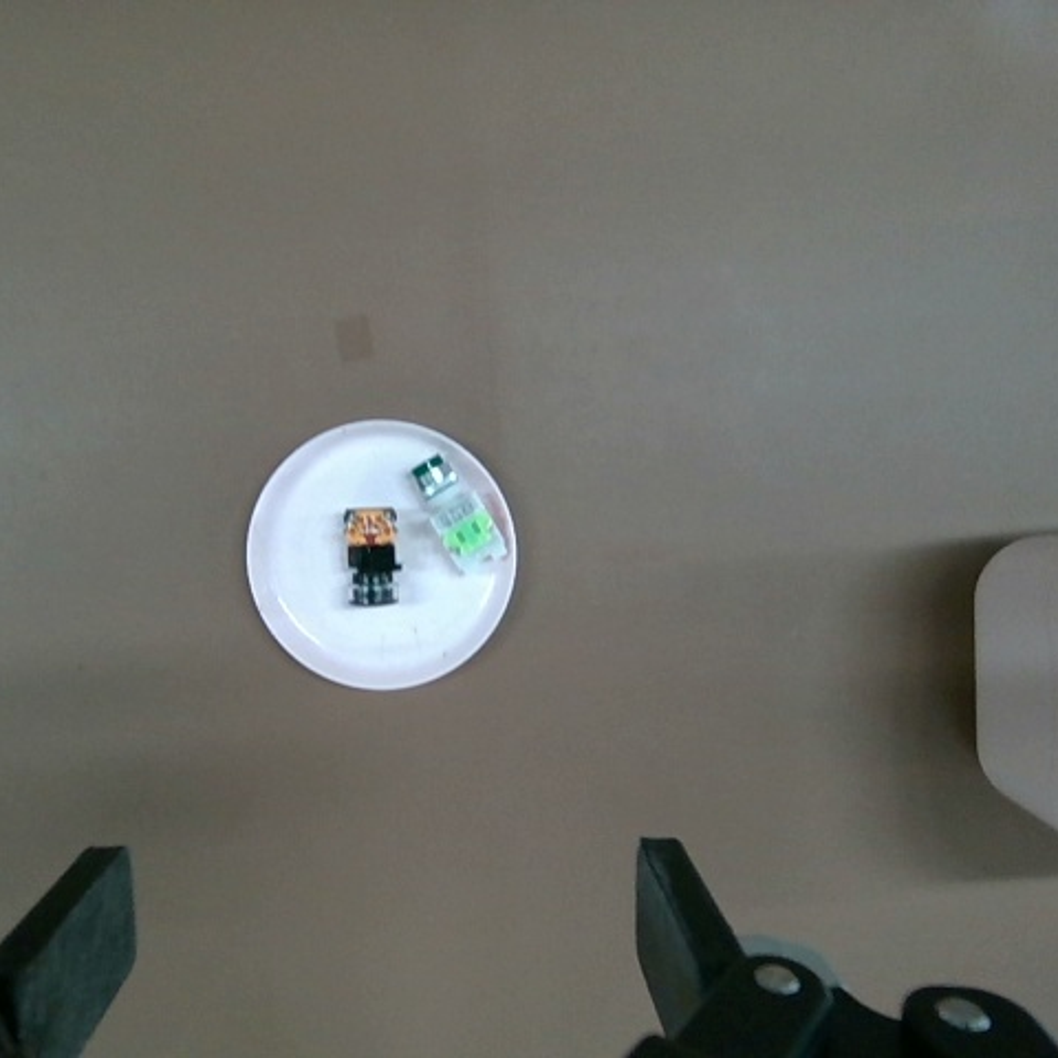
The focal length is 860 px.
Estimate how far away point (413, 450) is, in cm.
59.2
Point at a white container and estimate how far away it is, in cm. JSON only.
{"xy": [1056, 596], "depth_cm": 51.8}
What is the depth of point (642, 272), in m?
0.60
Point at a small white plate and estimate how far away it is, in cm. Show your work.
Position in the image: (404, 644)
Endpoints: (247, 555), (516, 555)
Apparent size = 516 - 247 = 269 px
True size ≈ 18.7 cm
Depth = focal length × true size / apparent size = 860 × 18.7 / 269 = 59.8 cm
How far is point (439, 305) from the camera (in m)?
0.59
